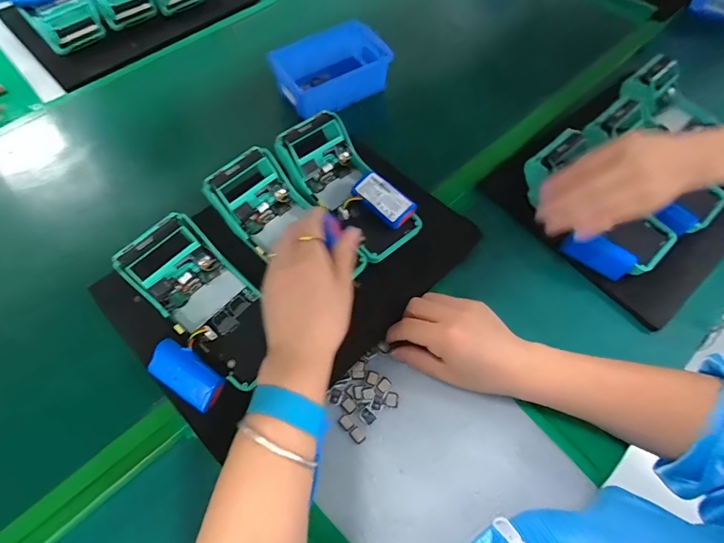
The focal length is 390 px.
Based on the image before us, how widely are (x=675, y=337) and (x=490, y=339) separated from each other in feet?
0.71

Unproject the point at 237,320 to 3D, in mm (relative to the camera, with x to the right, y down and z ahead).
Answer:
(-117, 46, 366)

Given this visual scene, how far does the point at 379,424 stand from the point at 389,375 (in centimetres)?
4.6

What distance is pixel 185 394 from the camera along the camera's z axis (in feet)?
1.11

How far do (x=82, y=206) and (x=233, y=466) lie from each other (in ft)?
1.52

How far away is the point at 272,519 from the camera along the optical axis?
246 millimetres

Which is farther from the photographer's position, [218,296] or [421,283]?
[421,283]

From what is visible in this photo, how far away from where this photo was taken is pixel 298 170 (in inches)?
16.49

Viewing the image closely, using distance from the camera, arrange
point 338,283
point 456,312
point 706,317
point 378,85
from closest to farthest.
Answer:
point 338,283
point 456,312
point 706,317
point 378,85

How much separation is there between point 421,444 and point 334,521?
9.8 cm

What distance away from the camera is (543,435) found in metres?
0.36

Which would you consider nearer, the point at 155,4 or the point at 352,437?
the point at 352,437

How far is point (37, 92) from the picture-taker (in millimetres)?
563

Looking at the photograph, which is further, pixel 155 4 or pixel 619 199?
pixel 155 4

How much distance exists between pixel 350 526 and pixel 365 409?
94 millimetres

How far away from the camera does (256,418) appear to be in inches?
10.81

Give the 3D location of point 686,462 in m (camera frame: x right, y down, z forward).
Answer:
(0.252, 0.148, 0.302)

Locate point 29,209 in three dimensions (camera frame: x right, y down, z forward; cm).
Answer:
(-42.4, -7.9, 49.7)

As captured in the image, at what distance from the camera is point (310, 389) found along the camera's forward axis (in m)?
0.30

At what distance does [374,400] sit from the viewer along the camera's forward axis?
1.222 feet

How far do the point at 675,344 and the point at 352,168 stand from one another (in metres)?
0.39

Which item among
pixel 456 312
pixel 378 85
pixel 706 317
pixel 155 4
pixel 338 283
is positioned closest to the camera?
pixel 338 283

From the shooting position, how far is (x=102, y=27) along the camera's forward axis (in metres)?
0.60
